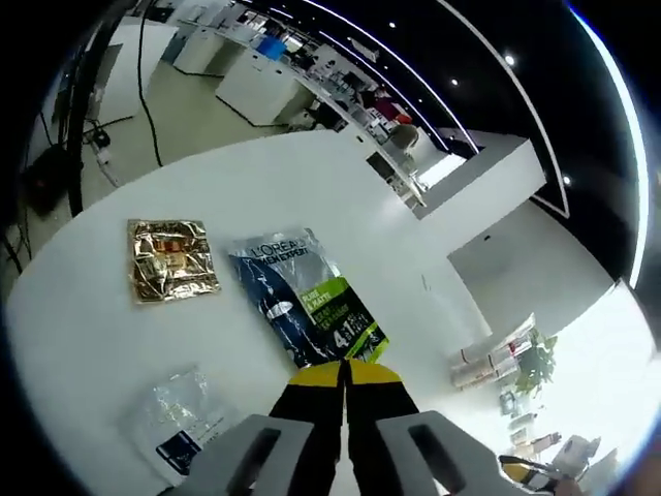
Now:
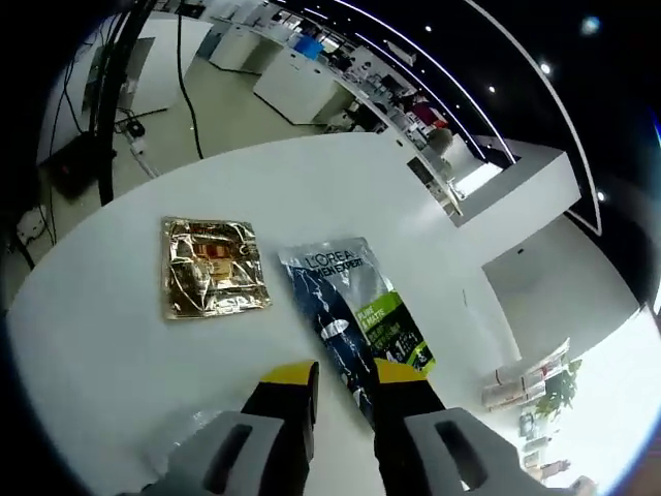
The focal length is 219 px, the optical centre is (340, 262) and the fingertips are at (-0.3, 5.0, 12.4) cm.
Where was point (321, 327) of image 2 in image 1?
[267, 309]
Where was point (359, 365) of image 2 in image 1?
[305, 342]
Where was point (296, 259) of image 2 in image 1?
[243, 250]
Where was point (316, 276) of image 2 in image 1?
[261, 264]
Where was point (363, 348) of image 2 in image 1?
[308, 328]
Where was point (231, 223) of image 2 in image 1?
[185, 222]
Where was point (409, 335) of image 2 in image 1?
[358, 316]
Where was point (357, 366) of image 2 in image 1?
[303, 343]
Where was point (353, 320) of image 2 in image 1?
[298, 302]
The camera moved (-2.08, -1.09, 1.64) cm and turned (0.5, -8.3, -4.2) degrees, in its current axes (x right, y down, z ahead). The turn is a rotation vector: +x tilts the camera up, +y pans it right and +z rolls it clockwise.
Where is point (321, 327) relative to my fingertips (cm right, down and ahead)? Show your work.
Match in image 1: (267, 309)
Lens distortion: too large to triangulate
Depth by eye ≈ 13.8 cm
Right of the camera ≈ -1.2 cm
Down from the camera ≈ 4.3 cm
Offset = (right, down, depth) − fingertips = (-1.2, 4.3, 13.8) − (-0.3, 5.0, 12.4) = (-0.9, -0.7, 1.4) cm
Would closing now pinch that exact spot? maybe
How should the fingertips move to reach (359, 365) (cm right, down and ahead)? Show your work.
Match in image 1: (305, 342)
Lens distortion: too large to triangulate
Depth by eye ≈ 13.7 cm
Right of the camera ≈ 1.3 cm
Down from the camera ≈ 7.0 cm
Offset = (right, down, depth) − fingertips = (1.3, 7.0, 13.7) − (-0.3, 5.0, 12.4) = (1.6, 2.0, 1.3) cm
Would closing now pinch that exact spot? no
